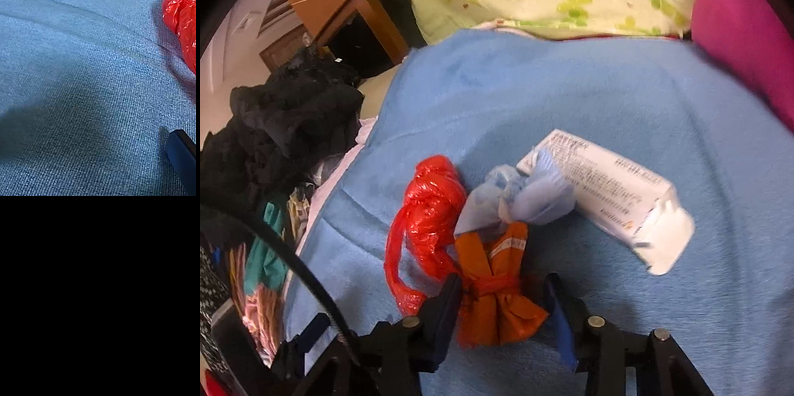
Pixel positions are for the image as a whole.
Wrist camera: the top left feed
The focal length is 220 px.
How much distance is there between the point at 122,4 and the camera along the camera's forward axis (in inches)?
7.34

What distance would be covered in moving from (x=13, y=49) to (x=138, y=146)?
10.6cm

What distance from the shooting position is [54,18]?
166mm

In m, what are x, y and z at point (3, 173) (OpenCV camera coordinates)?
(-0.046, 0.039, 0.097)

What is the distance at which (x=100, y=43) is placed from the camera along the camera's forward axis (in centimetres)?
15.3

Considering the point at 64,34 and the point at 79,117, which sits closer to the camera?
the point at 79,117

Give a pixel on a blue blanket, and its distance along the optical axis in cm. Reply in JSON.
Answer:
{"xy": [59, 46], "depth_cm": 14.8}

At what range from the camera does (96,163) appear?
104mm

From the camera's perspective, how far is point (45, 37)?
0.499 feet

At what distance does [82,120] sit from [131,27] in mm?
92

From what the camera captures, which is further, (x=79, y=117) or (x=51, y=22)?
(x=51, y=22)

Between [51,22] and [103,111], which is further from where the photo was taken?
[51,22]

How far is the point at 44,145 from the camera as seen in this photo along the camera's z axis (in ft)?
0.354

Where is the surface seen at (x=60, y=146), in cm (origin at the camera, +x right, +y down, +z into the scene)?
(-1.8, 2.5, 10.8)

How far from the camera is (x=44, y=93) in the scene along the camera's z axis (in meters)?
0.126

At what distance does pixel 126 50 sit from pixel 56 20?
62 millimetres

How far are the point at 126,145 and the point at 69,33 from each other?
0.092m

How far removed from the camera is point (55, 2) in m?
0.181
